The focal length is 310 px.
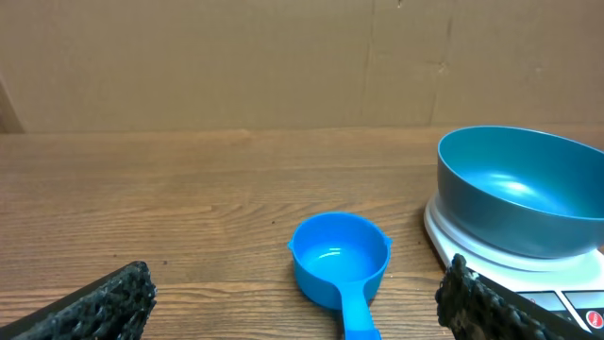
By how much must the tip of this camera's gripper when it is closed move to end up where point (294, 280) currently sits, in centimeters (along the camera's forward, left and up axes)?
(20.1, 0.7, -7.3)

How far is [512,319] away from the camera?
0.067 meters

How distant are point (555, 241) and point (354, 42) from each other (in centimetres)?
43.3

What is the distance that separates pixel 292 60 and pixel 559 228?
46.1cm

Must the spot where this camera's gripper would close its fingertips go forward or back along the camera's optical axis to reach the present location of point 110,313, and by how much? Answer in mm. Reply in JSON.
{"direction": "back", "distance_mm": 18}

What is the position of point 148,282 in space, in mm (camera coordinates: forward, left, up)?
(96, 48, -35)

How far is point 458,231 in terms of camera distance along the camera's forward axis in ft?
0.987

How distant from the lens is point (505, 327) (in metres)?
0.070

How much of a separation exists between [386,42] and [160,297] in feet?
1.715

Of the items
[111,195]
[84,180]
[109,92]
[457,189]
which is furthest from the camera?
[109,92]

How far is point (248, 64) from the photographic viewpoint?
21.96 inches

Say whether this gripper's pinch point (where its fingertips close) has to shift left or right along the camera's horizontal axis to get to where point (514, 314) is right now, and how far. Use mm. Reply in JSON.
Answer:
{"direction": "right", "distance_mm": 48}

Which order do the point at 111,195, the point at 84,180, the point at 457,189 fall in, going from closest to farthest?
1. the point at 457,189
2. the point at 111,195
3. the point at 84,180

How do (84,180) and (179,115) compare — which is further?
(179,115)

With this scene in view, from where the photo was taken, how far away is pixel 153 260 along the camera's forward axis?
1.044 ft

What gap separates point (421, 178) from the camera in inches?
17.81

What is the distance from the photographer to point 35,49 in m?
0.527

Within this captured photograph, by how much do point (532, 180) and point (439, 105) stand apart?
0.302 m

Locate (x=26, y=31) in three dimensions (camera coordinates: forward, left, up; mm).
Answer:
(512, 464, 234)

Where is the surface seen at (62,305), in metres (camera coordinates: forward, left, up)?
(0.065, 0.052, -0.029)

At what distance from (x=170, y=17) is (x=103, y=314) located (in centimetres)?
55.5

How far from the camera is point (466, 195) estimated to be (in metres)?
0.268

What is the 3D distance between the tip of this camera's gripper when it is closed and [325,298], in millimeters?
174

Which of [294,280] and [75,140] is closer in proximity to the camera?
[294,280]

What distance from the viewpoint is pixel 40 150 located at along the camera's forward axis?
53.6 centimetres

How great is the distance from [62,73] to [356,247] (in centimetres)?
59.9

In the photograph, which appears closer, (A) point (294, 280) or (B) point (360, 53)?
(A) point (294, 280)
